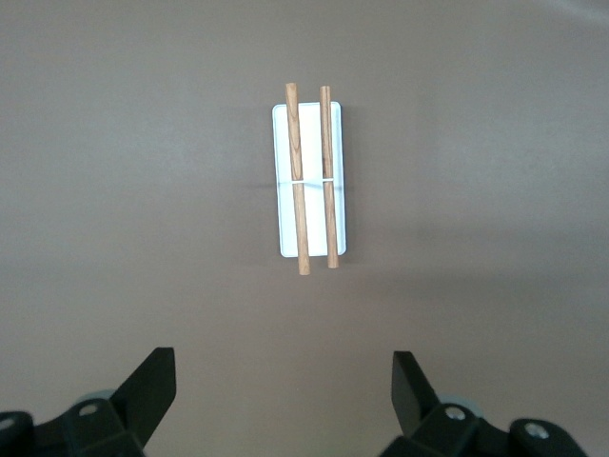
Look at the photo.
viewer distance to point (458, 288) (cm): 61
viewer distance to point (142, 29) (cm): 57
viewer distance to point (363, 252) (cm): 61
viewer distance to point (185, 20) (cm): 56
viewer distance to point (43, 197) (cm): 60
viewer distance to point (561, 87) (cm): 57
